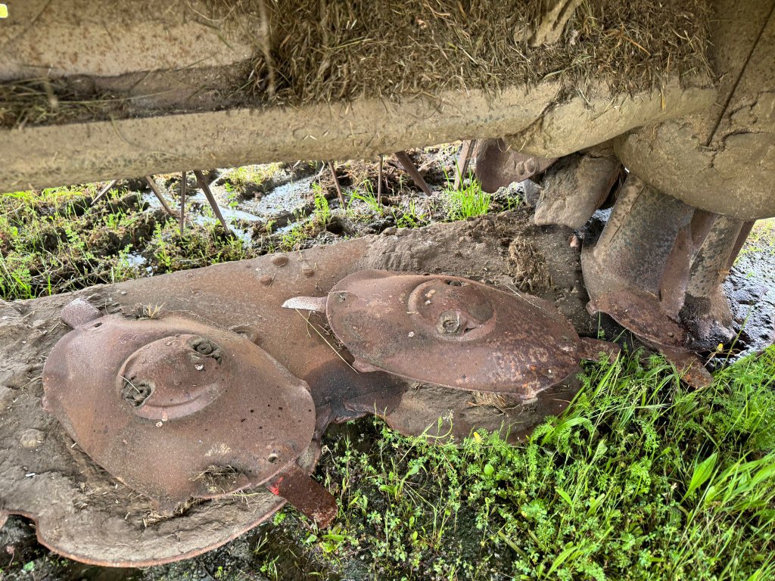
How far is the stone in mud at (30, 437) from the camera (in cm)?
75.7
